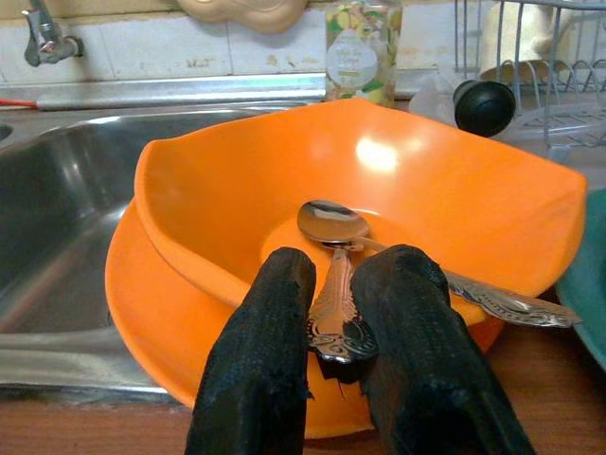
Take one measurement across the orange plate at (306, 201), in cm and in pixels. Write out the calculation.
True size ~ 18.5 cm
Edges: (138, 207), (584, 192)
Size in pixels = sqrt((584 - 138)**2 + (207 - 192)**2) = 446 px
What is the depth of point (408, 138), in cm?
23.8
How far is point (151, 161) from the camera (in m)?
0.18
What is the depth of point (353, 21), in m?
0.38
